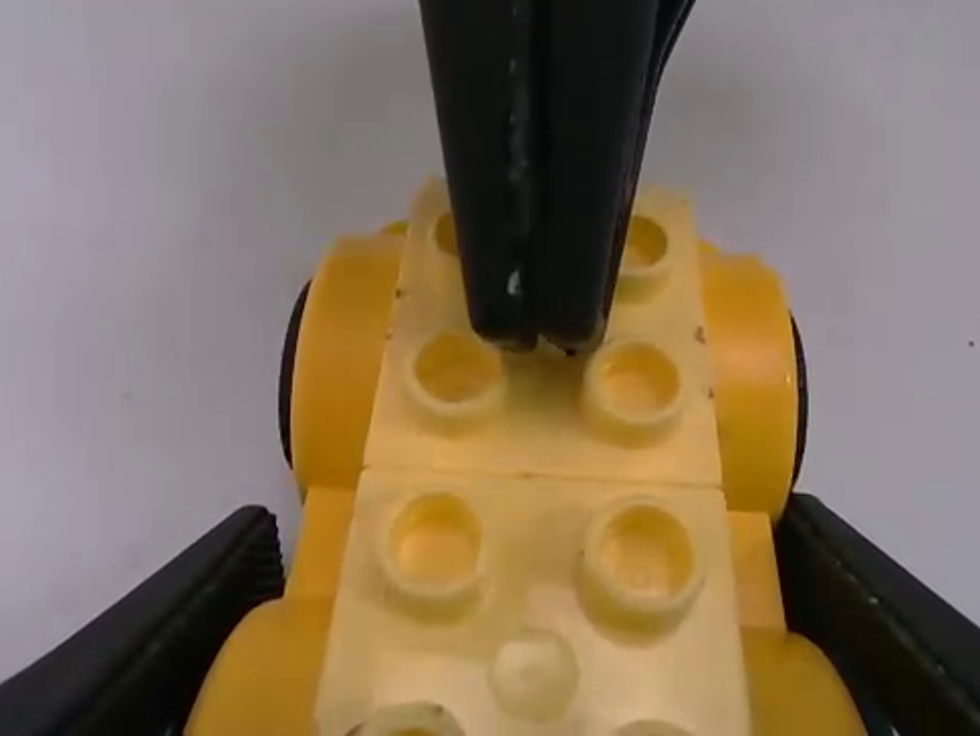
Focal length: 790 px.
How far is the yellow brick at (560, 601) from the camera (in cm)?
6.0
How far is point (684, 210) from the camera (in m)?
0.083
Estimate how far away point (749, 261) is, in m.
0.095
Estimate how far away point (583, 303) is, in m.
0.062
